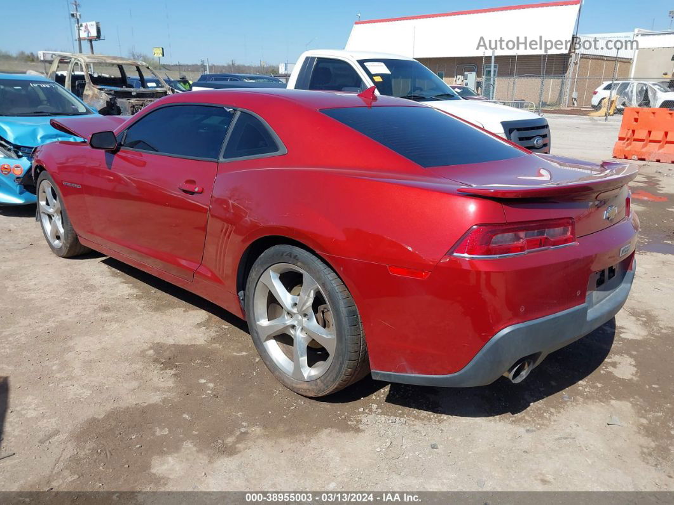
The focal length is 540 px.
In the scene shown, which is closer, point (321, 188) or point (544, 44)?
point (321, 188)

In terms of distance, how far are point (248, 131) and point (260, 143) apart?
0.51ft

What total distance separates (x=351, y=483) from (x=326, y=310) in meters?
0.86

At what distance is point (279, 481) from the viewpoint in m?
2.34

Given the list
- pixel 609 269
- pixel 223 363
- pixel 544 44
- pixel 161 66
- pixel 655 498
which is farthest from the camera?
pixel 161 66

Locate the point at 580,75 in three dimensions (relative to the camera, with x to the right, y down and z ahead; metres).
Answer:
(15.29, -11.11, 34.25)

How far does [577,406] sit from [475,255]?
4.26 feet

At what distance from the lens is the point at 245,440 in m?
2.60

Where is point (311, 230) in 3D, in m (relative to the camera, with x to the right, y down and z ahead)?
(-0.12, -0.10, 2.59)

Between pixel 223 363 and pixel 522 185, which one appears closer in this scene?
pixel 522 185

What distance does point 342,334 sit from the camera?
8.48 feet

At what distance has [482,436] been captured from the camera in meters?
2.65

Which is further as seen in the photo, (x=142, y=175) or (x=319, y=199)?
(x=142, y=175)

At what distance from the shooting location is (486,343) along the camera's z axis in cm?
225

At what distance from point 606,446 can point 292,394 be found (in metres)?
1.58

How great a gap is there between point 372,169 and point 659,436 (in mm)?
1910

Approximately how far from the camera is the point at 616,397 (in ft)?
9.83

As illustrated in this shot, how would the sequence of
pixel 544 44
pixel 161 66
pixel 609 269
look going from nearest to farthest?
pixel 609 269 < pixel 544 44 < pixel 161 66

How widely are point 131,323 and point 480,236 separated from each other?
8.63 ft

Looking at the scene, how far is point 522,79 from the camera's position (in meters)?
34.9

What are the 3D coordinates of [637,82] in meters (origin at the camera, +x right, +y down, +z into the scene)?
(13.25, -7.49, 24.03)

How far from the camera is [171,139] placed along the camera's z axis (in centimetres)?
368

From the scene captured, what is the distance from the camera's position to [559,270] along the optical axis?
2322 mm
